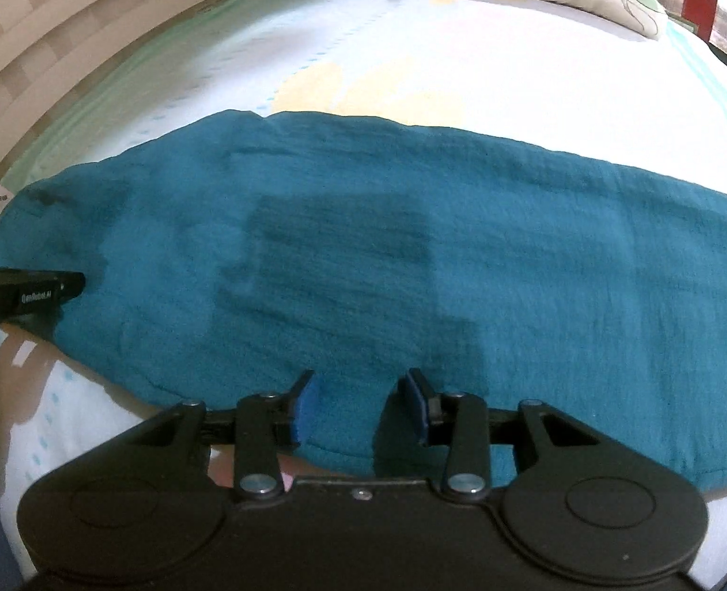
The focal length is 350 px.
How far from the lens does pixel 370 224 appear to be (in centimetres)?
15.6

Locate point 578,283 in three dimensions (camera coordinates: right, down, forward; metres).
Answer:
(0.090, -0.006, 0.130)

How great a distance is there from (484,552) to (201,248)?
0.18 metres

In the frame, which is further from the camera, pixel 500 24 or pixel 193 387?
pixel 500 24

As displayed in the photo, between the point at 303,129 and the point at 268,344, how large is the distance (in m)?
0.13

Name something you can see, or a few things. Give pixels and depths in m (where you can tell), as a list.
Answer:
- patterned pillow (639, 7)
- pale bedsheet (479, 68): 0.260 m

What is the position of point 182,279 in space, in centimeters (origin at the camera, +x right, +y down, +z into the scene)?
(-9.2, -0.8, 16.4)

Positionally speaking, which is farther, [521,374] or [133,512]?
[521,374]

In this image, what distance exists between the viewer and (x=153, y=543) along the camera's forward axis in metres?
0.04

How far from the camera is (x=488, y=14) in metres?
0.38

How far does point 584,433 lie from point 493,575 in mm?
48

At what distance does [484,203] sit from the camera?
15.2cm

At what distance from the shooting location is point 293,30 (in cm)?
41.7

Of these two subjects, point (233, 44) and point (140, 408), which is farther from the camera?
point (233, 44)

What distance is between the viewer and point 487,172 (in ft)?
0.52

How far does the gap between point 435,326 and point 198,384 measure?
10.1 cm

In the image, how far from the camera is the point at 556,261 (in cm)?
13.5

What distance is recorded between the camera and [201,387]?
0.14 metres
